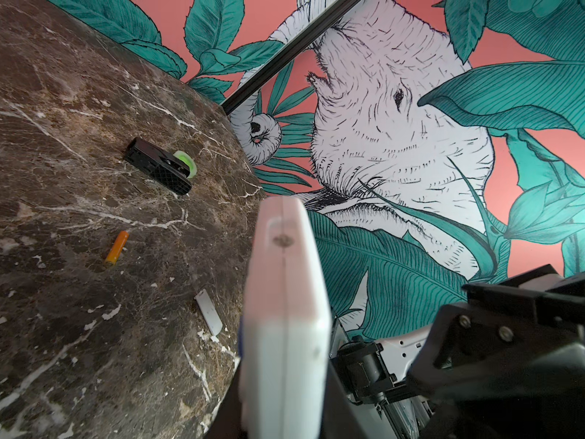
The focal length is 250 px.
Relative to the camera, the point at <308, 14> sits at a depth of 71.9 centimeters.
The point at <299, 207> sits 8.0 centimeters from the camera.
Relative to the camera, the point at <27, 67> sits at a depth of 28.2 centimeters.
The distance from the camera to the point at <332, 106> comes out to 77.9 centimeters.
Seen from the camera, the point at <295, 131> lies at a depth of 82.1 centimeters.
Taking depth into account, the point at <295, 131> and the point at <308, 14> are 31.6 centimeters apart.
